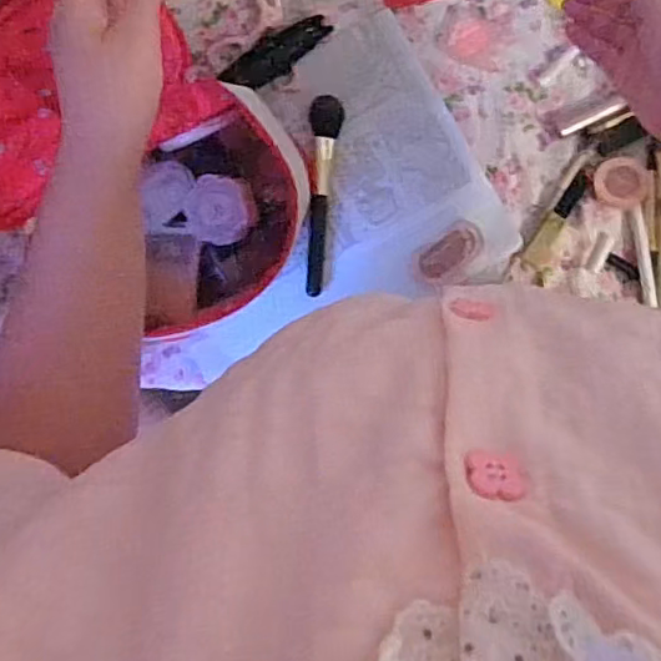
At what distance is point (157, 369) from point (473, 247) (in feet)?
0.94

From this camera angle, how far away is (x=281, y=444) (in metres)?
0.24

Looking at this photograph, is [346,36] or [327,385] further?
[346,36]

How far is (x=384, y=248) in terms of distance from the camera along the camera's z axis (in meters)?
0.61

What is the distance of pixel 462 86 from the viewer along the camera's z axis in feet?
1.94

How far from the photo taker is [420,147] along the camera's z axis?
599mm

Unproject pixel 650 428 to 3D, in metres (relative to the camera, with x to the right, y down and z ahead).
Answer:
(0.093, 0.026, 0.218)

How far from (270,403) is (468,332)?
0.244 feet

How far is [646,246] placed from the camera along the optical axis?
0.59 m

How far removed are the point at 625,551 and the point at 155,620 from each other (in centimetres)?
11.9

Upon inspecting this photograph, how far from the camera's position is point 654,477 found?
20.7 cm

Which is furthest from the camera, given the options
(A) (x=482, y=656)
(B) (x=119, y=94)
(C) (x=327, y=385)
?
(B) (x=119, y=94)

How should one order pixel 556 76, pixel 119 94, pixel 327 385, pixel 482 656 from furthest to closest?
pixel 556 76, pixel 119 94, pixel 327 385, pixel 482 656

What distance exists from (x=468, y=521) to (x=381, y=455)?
32mm

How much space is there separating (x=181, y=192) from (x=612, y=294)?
1.183ft

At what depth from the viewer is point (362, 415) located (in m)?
0.24

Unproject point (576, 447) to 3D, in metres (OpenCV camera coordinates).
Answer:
(0.071, 0.032, 0.217)

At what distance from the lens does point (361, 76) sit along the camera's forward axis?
593mm

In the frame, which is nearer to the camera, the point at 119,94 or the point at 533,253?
the point at 119,94

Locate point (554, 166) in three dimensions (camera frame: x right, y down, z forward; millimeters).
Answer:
(189, -140, 591)

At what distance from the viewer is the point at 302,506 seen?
8.46 inches

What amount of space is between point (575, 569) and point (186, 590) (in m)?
0.10
